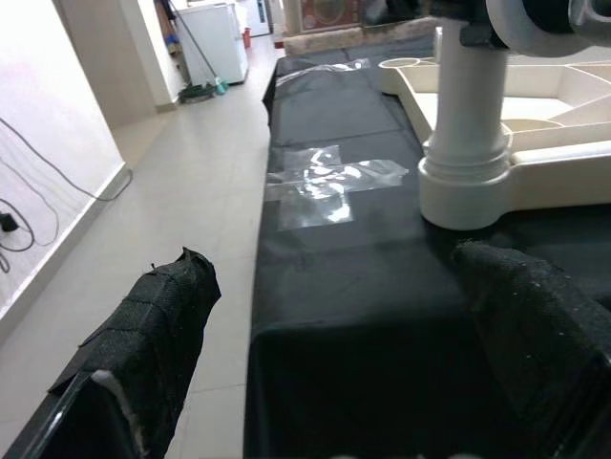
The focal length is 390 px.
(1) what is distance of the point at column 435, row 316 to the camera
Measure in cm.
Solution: 20.9 cm
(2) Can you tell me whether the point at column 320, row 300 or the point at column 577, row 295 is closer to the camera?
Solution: the point at column 577, row 295
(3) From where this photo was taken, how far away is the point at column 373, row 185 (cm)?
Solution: 33.8 cm
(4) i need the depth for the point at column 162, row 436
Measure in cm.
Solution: 7.3 cm
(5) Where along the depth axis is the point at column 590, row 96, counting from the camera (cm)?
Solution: 40.0 cm
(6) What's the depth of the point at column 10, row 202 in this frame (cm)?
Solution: 131.7 cm
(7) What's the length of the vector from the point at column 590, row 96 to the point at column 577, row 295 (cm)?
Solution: 43.9 cm
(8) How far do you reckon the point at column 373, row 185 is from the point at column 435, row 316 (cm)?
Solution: 15.5 cm
